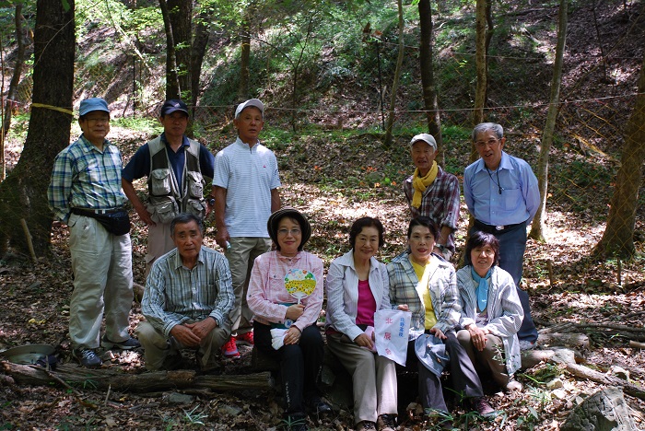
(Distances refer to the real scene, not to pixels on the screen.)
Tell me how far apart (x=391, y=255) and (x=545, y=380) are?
3.51 meters

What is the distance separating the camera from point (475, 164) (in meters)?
4.25

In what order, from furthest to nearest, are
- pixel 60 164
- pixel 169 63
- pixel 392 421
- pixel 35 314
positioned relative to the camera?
pixel 169 63
pixel 35 314
pixel 60 164
pixel 392 421

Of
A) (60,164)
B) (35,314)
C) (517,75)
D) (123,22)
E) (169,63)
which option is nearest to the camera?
(60,164)

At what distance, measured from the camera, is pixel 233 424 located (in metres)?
3.30

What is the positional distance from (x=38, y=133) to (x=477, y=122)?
516 cm

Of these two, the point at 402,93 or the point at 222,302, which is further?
the point at 402,93

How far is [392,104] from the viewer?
11.3 metres

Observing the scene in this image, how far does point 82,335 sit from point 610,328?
14.4 ft

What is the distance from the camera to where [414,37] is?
15.5m

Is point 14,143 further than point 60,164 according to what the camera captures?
Yes

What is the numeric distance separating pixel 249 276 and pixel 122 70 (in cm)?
1794

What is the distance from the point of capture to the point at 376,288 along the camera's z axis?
12.3 ft

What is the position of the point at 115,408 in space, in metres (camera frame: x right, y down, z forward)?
(-1.31, 1.23, 3.36)

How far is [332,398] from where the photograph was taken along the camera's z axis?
12.3ft

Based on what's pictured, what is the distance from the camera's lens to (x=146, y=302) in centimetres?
369

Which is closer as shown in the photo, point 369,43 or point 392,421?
point 392,421

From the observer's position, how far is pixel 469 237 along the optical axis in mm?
4020

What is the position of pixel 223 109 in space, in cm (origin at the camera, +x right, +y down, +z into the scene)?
(-308, -330, 1642)

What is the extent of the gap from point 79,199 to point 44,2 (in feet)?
11.9

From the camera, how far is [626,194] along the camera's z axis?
20.7 feet

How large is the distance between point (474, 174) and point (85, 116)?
9.96 feet

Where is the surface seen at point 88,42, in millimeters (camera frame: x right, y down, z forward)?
(-9529, -7048, 21578)
